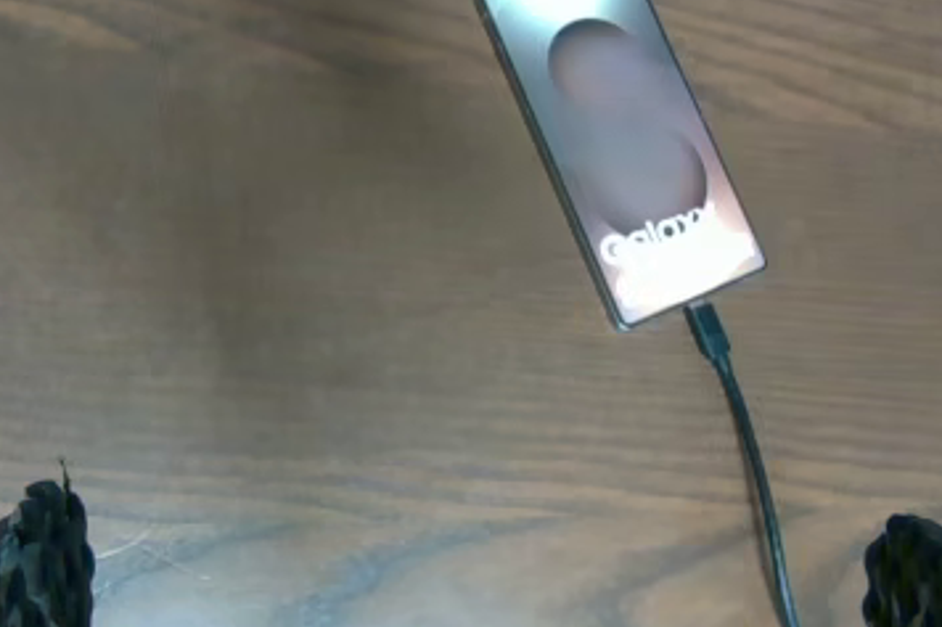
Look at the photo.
### How far is the phone at (623, 136) from the end effector fingertips?
A) 297 mm
B) 498 mm
A

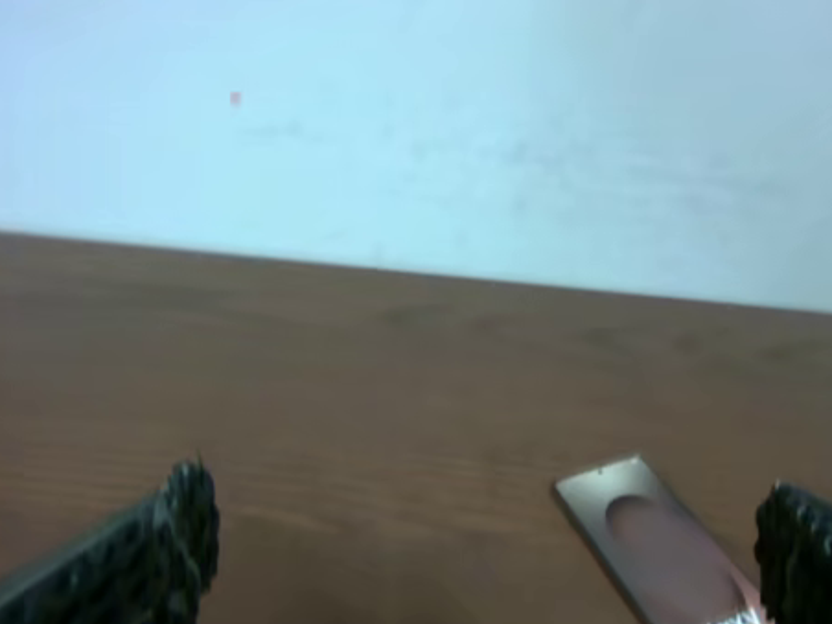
### How far is the phone at (693, 599) from the end effector fingertips?
A) 424 mm
B) 300 mm
B

